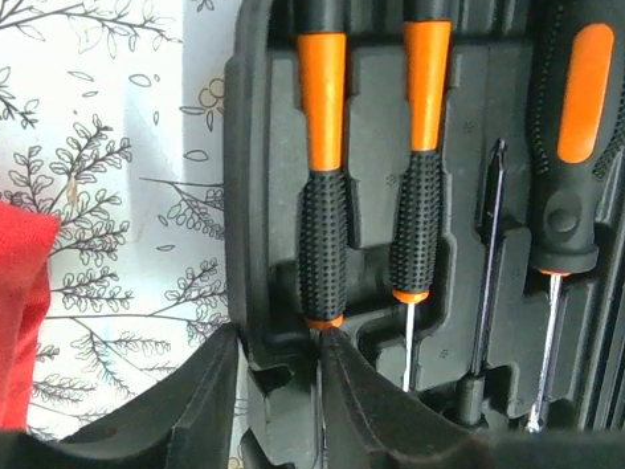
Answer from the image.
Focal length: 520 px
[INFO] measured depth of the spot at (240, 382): 156 millimetres
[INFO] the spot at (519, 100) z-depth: 147 millimetres
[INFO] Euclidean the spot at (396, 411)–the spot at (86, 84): 103 millimetres
